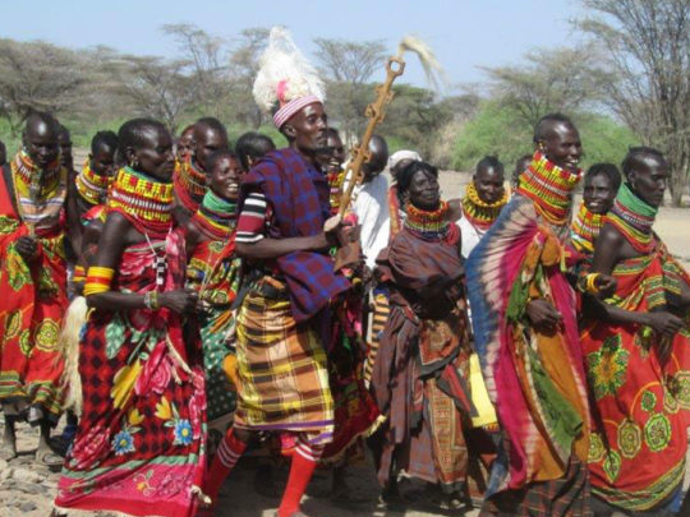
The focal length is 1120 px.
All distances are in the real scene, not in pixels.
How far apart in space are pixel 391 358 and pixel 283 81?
61.6 inches

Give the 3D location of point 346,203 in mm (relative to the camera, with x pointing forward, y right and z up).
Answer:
(5272, 9, 257)

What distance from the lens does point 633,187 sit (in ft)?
18.4

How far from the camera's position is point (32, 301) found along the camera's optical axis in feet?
21.5

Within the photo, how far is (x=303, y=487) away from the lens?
5.24 metres

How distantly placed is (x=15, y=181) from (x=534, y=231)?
3.15m

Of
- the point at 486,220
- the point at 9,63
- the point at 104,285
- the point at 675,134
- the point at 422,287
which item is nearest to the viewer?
the point at 104,285

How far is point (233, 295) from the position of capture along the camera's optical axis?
6093 millimetres

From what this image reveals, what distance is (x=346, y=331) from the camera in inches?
220

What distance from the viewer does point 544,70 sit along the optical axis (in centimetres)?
3867

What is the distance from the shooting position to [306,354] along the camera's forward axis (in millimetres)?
5198

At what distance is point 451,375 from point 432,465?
0.48 m

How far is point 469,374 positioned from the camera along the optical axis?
233 inches

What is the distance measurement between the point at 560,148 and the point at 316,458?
6.04 feet

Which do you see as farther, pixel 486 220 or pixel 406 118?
pixel 406 118

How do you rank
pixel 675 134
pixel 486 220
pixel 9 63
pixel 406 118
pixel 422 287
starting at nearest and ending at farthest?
1. pixel 422 287
2. pixel 486 220
3. pixel 675 134
4. pixel 9 63
5. pixel 406 118

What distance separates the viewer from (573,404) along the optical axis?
5247mm

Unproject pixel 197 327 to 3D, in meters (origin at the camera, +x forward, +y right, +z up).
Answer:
(5.15, -0.68, -0.32)

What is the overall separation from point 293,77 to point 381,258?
113 cm

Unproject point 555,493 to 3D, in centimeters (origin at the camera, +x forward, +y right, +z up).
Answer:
(528, 99, -110)

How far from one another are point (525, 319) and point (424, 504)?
144 cm

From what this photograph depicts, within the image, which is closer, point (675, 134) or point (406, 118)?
point (675, 134)

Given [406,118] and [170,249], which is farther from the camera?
[406,118]
